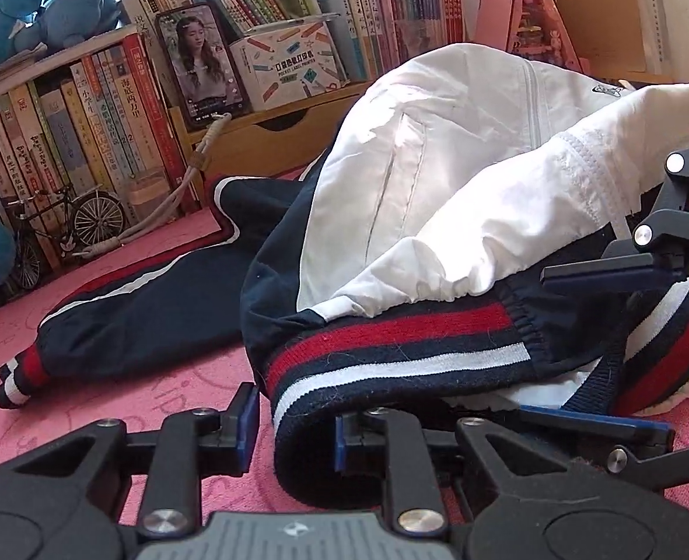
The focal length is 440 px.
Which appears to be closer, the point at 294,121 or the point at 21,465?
the point at 21,465

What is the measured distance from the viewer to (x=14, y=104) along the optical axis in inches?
14.01

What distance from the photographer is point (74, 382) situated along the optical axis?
0.225m

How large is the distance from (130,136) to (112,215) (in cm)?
9.9

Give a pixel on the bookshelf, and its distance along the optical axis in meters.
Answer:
(63,144), 0.422 meters

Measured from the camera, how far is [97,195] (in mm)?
436

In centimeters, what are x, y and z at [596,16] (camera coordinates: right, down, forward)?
(43.0, -42.8, 52.3)

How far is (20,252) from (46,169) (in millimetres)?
102

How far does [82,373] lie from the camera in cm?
20.7

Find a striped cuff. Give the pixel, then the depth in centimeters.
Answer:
(31, 365), 20.4 centimeters

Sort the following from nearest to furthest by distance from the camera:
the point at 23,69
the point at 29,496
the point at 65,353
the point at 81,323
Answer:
1. the point at 29,496
2. the point at 65,353
3. the point at 81,323
4. the point at 23,69

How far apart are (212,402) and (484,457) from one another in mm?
155

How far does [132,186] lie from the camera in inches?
17.85

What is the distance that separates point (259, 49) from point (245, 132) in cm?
10.4

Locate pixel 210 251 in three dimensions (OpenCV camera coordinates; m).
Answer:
(-0.109, -0.024, 0.343)

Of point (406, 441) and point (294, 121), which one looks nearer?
point (406, 441)

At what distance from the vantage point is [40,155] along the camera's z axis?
0.393 metres

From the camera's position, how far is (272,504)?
142mm

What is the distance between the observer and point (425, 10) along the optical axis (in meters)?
0.589
